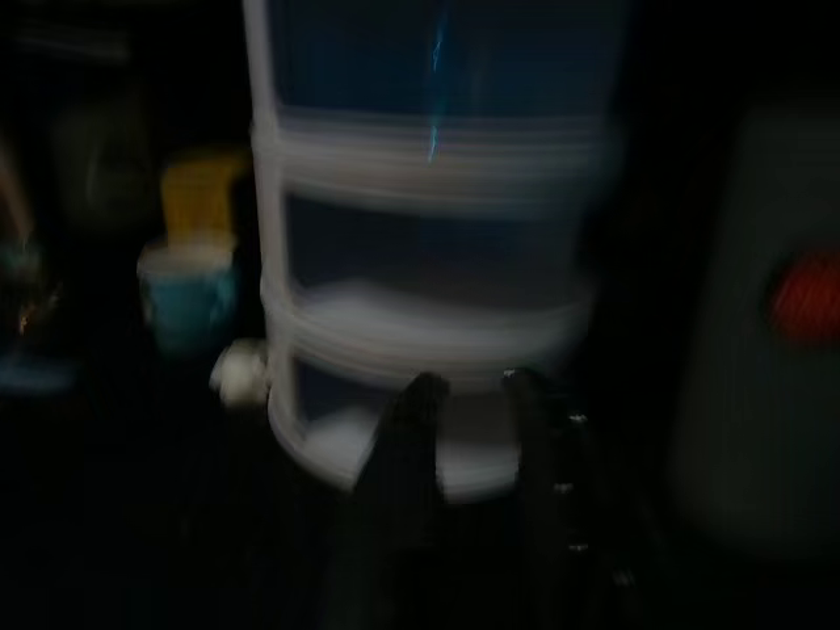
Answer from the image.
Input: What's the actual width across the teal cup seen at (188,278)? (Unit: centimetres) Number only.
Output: 8.0
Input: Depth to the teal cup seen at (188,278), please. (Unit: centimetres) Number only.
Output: 46.1
